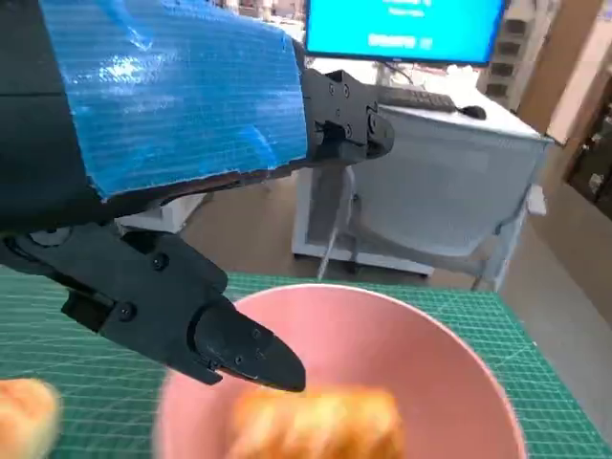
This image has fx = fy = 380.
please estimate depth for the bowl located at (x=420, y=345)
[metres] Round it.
0.28 metres.
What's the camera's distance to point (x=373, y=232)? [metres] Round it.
1.06 metres.
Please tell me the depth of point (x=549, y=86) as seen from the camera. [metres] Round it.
3.43 metres.
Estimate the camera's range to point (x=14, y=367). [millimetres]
308 millimetres.
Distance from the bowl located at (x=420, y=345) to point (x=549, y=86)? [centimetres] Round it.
409 centimetres.
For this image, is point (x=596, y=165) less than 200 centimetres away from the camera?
No.
